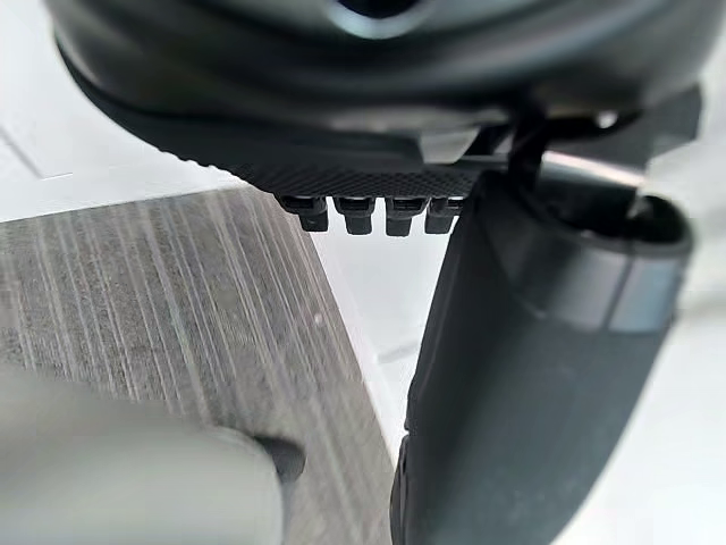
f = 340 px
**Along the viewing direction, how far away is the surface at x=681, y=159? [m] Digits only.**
0.151

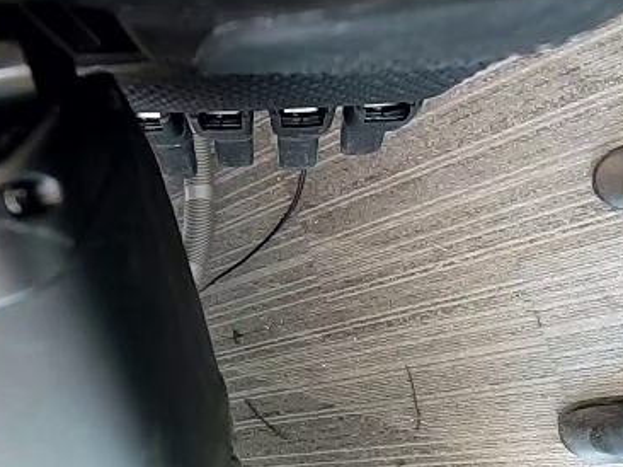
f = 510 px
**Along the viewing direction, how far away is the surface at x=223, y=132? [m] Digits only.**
0.122

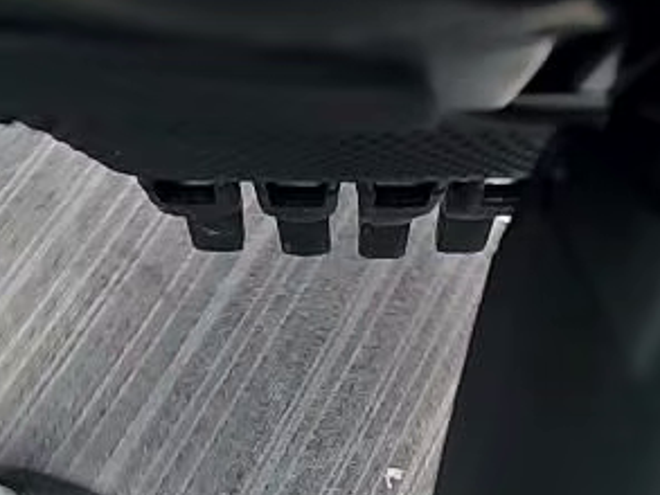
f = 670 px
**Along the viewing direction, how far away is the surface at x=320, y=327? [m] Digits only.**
0.629

